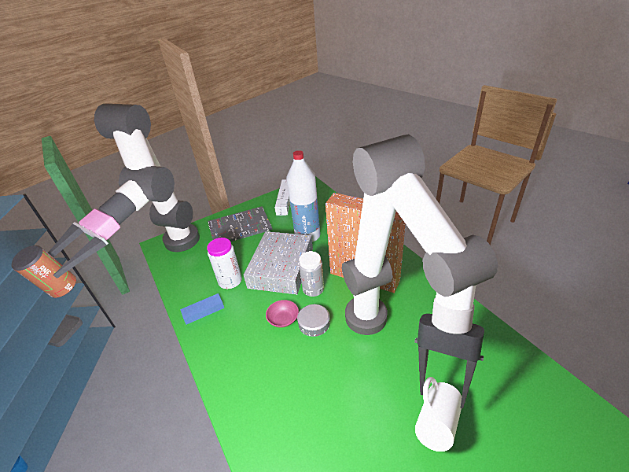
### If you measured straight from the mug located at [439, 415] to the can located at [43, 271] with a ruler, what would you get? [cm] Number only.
86.4

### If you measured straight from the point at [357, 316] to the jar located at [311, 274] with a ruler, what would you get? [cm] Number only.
16.4

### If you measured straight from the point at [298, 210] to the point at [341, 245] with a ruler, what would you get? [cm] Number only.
21.3

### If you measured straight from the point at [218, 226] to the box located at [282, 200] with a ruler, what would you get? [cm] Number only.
25.0

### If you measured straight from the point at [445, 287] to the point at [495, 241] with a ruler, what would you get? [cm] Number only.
207.3

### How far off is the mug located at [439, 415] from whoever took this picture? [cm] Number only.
70.6

